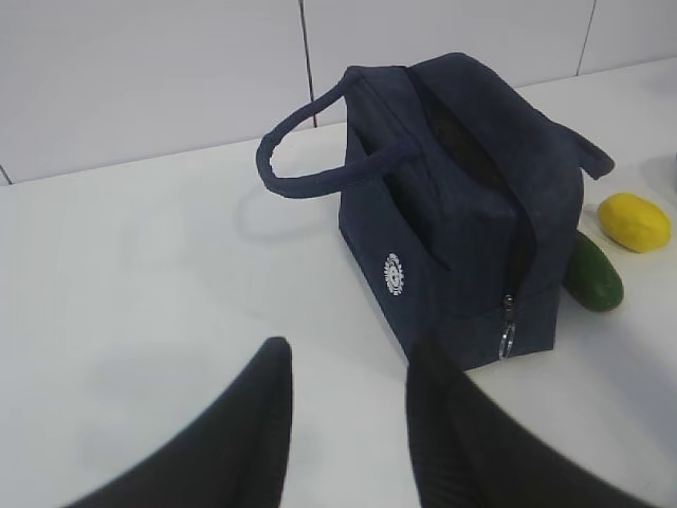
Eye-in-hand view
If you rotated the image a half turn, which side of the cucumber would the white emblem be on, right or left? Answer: right
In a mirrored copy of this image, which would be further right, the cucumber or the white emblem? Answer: the white emblem
